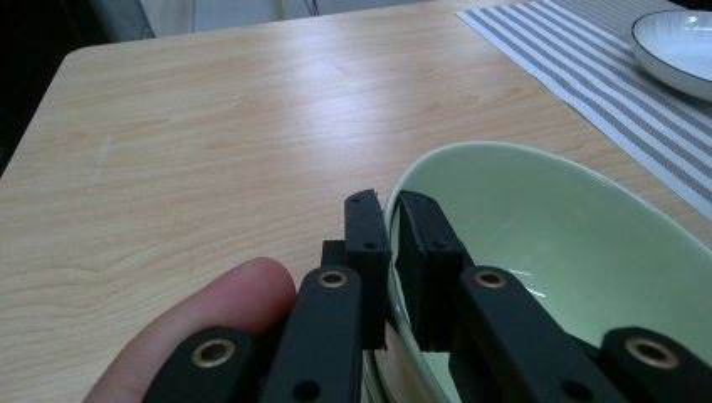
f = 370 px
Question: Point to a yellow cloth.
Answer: No yellow cloth in view, so I can't say.

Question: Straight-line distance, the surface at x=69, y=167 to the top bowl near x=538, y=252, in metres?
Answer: 0.35 meters

